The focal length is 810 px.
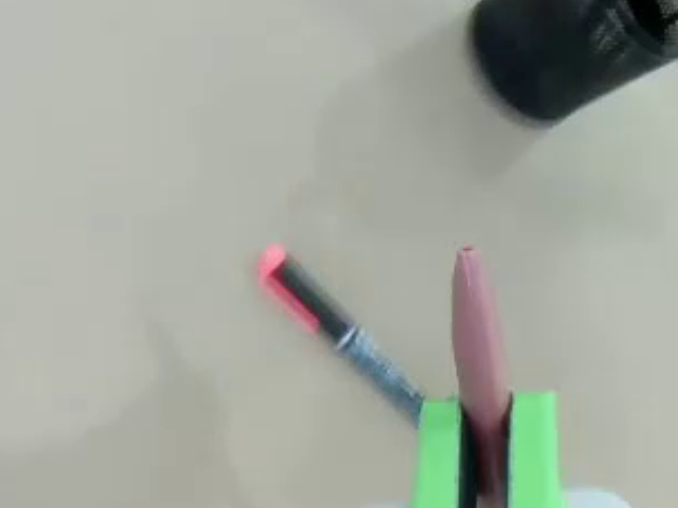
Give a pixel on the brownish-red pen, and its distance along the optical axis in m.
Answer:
(475, 341), 0.142 m

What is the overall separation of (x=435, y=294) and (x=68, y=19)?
210 millimetres

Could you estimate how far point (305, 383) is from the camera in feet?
1.14

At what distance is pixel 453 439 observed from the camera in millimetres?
138

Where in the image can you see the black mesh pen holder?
[582, 14]

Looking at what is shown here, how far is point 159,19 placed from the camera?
347 mm

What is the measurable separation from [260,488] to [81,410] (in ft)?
0.26

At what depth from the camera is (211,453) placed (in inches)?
12.72

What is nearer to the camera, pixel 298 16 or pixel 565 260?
pixel 298 16

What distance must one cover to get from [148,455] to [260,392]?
55 millimetres

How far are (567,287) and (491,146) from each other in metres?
0.09

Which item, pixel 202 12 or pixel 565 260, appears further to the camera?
pixel 565 260

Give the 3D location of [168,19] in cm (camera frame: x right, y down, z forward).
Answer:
(-7.8, -10.3, 34.9)

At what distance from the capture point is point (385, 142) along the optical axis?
387 millimetres

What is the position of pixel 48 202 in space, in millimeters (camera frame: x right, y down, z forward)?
(-118, -20, 313)

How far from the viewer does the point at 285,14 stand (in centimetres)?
37.5

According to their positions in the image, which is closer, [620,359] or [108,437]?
[108,437]

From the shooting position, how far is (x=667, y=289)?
0.45 metres

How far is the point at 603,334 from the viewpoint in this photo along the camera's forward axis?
1.389 feet
